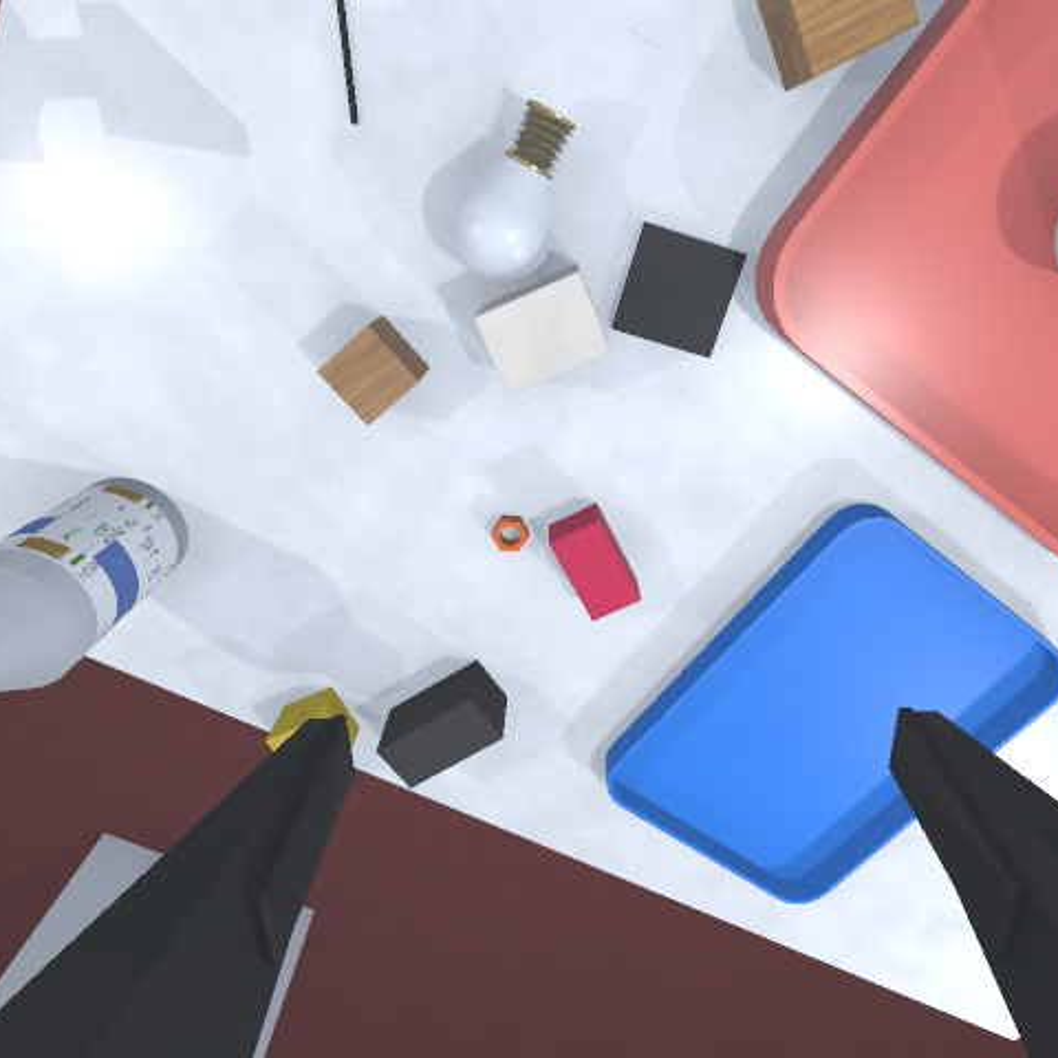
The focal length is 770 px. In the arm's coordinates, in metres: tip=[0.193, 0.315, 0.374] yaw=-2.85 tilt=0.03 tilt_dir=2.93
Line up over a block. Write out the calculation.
Block: pixel (543, 329)
Spot straight below the gripper: (576, 346)
Offset right in the picture: about -0.015 m
Offset up in the picture: about 0.009 m
Picture right, in the arm's axes = (cos(yaw), sin(yaw)) = (cos(-2.85), sin(-2.85)) = (-0.958, -0.287)
Picture up, in the arm's axes = (-sin(yaw), cos(yaw)) = (0.287, -0.958)
Move = offset right * picture right + offset up * picture up = -0.015 * (-0.958, -0.287) + 0.009 * (0.287, -0.958) = (0.017, -0.004) m
New position = tip + move = (0.193, 0.315) + (0.017, -0.004) = (0.210, 0.311) m
Length of the move = sqrt(0.017^2 + (-0.004)^2) = 0.017 m
Lined up before moving (within 0.02 m)? 0.017 < 0.02, so yes
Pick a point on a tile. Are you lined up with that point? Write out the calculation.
Tile: pixel (677, 289)
Spot straight below the gripper: (576, 346)
Offset right in the picture: about 0.055 m
Offset up in the picture: about 0.021 m
Picture right, in the arm's axes = (cos(yaw), sin(yaw)) = (cos(-2.85), sin(-2.85)) = (-0.958, -0.287)
Picture up, in the arm's axes = (-sin(yaw), cos(yaw)) = (0.287, -0.958)
Move = offset right * picture right + offset up * picture up = 0.055 * (-0.958, -0.287) + 0.021 * (0.287, -0.958) = (-0.047, -0.036) m
New position = tip + move = (0.193, 0.315) + (-0.047, -0.036) = (0.146, 0.279) m
Length of the move = sqrt((-0.047)^2 + (-0.036)^2) = 0.059 m
Lined up (within 0.02 m)? 0.059 >= 0.02, so no
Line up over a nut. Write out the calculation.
Nut: pixel (508, 543)
Spot straight below the gripper: (576, 346)
Offset right in the picture: about -0.042 m
Offset up in the picture: about -0.123 m
Picture right, in the arm's axes = (cos(yaw), sin(yaw)) = (cos(-2.85), sin(-2.85)) = (-0.958, -0.287)
Picture up, in the arm's axes = (-sin(yaw), cos(yaw)) = (0.287, -0.958)
Move = offset right * picture right + offset up * picture up = -0.042 * (-0.958, -0.287) + (-0.123) * (0.287, -0.958) = (0.005, 0.130) m
New position = tip + move = (0.193, 0.315) + (0.005, 0.130) = (0.198, 0.445) m
Length of the move = sqrt(0.005^2 + 0.130^2) = 0.130 m
Lined up before moving (within 0.02 m)? 0.130 >= 0.02, so no
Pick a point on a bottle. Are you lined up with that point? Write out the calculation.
Bottle: pixel (38, 598)
Spot straight below the gripper: (576, 346)
Offset right in the picture: about -0.244 m
Offset up in the picture: about -0.093 m
Picture right, in the arm's axes = (cos(yaw), sin(yaw)) = (cos(-2.85), sin(-2.85)) = (-0.958, -0.287)
Picture up, in the arm's axes = (-sin(yaw), cos(yaw)) = (0.287, -0.958)
Move = offset right * picture right + offset up * picture up = -0.244 * (-0.958, -0.287) + (-0.093) * (0.287, -0.958) = (0.207, 0.159) m
New position = tip + move = (0.193, 0.315) + (0.207, 0.159) = (0.400, 0.474) m
Length of the move = sqrt(0.207^2 + 0.159^2) = 0.261 m
Lined up (within 0.02 m)? 0.261 >= 0.02, so no
